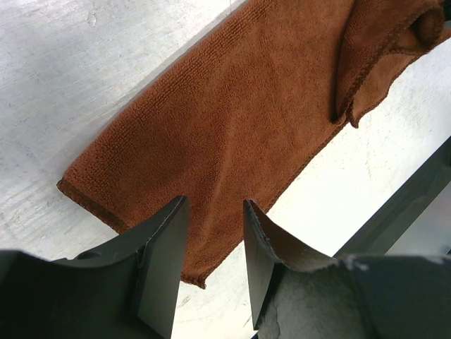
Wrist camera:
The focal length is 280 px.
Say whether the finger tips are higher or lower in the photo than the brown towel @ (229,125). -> lower
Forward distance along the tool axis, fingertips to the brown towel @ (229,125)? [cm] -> about 6 cm
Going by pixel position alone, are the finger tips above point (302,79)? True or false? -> false
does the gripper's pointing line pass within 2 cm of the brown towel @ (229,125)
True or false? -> true
